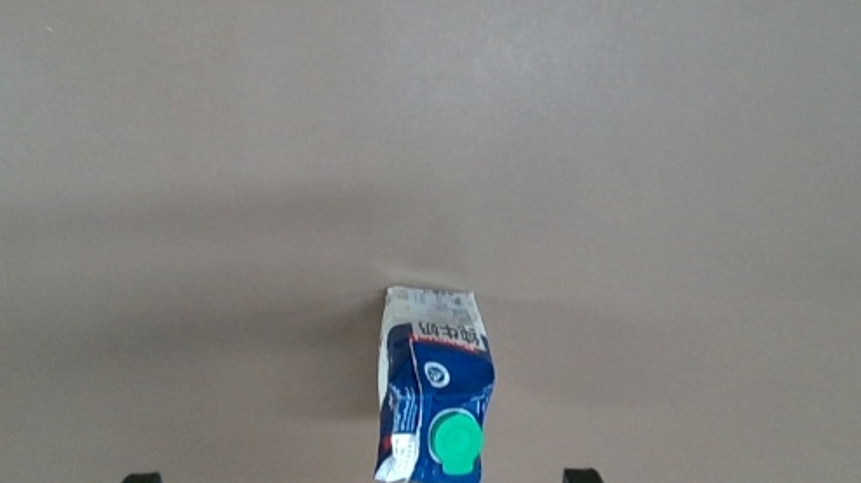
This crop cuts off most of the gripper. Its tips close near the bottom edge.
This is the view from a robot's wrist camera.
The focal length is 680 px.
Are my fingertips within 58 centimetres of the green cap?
Yes
